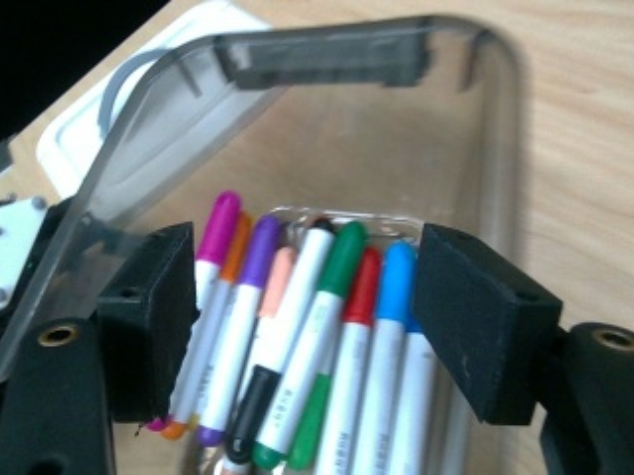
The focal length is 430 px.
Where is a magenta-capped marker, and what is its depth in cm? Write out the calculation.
Position in the image: (224, 216)
Edge pixels: (209, 259), (232, 191)
Span in pixels = √((232 - 209)² + (259 - 191)²) = 72 px
Physical span ≈ 4.3 cm
Depth = focal length × physical span / span in pixels = 430 × 4.3 / 72 = 25.7 cm
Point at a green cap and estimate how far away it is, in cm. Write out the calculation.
Position in the image: (349, 244)
Edge pixels: (331, 292), (356, 221)
Span in pixels = √((356 - 331)² + (292 - 221)²) = 75 px
Physical span ≈ 4.4 cm
Depth = focal length × physical span / span in pixels = 430 × 4.4 / 75 = 25.2 cm
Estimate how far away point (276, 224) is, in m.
0.268
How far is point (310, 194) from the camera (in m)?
0.301
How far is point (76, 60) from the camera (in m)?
0.644
